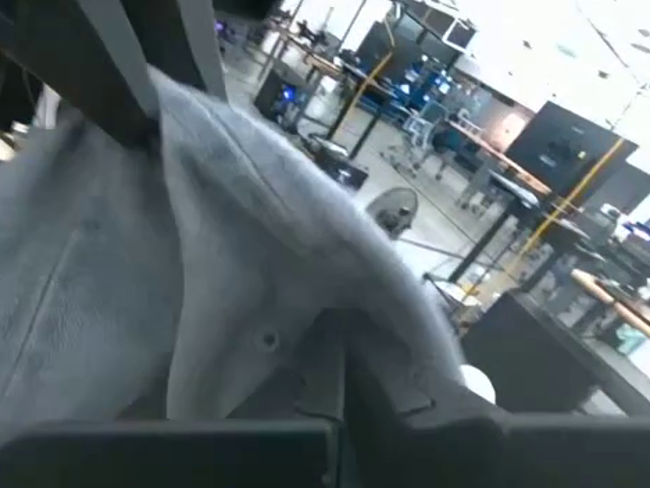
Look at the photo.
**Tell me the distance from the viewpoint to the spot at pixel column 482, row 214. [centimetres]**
536.9

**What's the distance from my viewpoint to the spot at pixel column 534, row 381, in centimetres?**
228.9

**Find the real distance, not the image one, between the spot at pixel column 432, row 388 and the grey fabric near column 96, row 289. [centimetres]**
7.9

